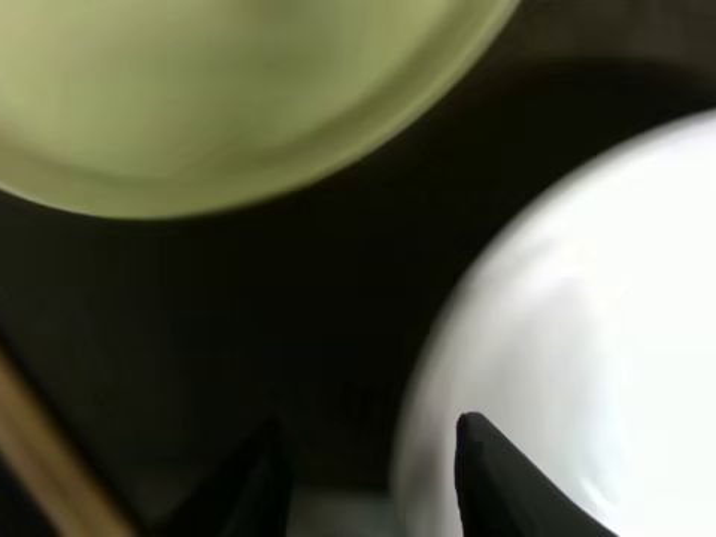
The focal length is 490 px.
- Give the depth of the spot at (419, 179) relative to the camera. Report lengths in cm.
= 12.0
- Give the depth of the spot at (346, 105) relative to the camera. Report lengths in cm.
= 12.1
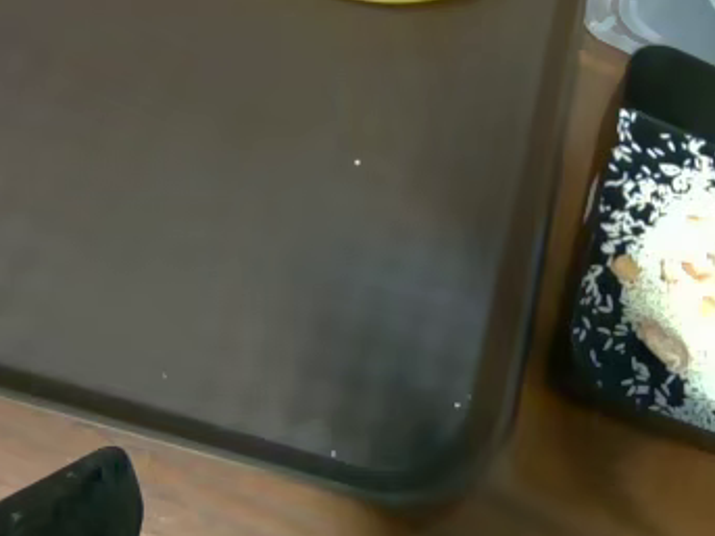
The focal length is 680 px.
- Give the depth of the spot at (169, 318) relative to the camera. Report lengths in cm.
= 27.5
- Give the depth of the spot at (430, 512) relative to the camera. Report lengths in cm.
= 26.0
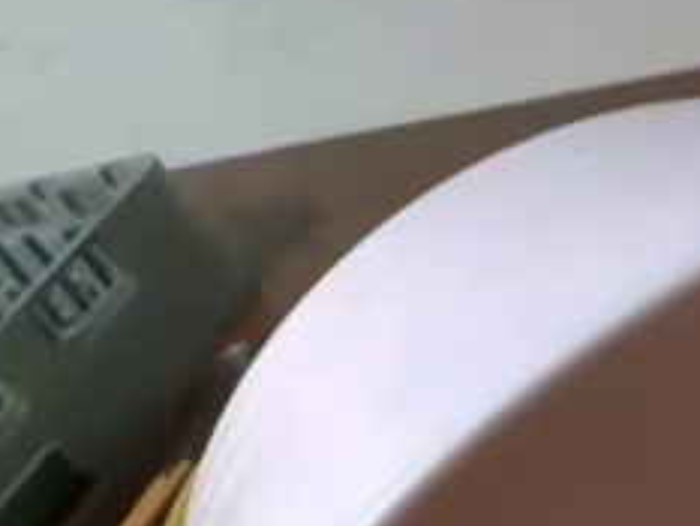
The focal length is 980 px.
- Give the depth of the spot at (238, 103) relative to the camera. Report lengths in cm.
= 75.6
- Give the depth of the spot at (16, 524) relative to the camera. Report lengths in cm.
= 48.4
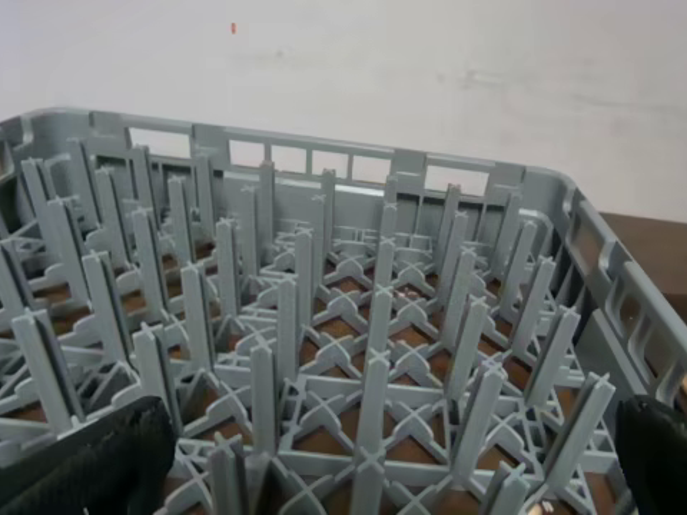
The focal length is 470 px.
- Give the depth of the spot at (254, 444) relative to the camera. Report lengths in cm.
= 24.9
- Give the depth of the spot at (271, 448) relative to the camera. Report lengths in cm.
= 25.0
